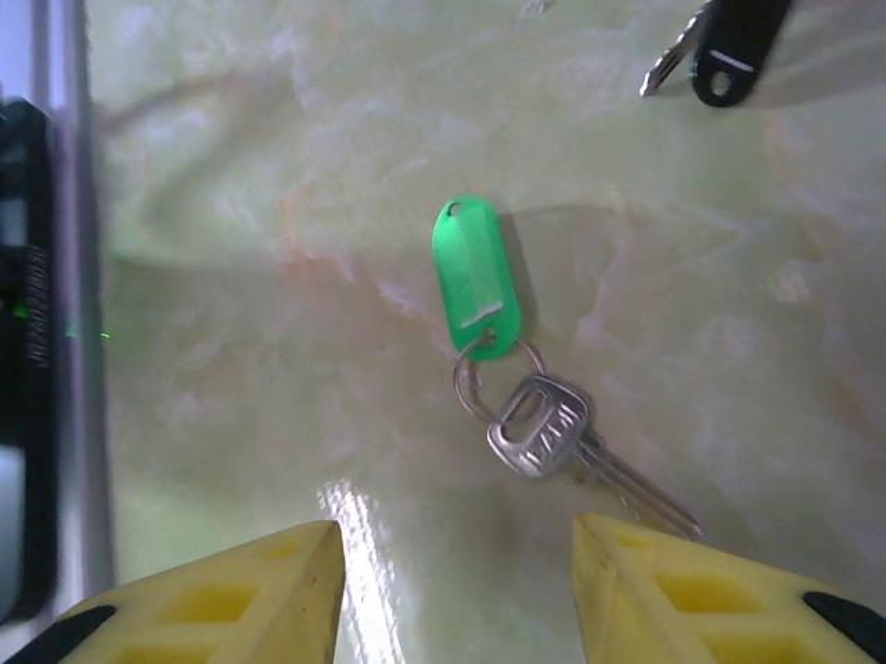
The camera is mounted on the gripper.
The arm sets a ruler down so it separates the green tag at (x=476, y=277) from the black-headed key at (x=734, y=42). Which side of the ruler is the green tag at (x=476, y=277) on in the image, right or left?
left
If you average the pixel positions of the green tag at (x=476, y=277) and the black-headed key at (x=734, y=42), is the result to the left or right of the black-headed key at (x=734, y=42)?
left
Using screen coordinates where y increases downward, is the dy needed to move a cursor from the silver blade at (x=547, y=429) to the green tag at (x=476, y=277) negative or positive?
negative
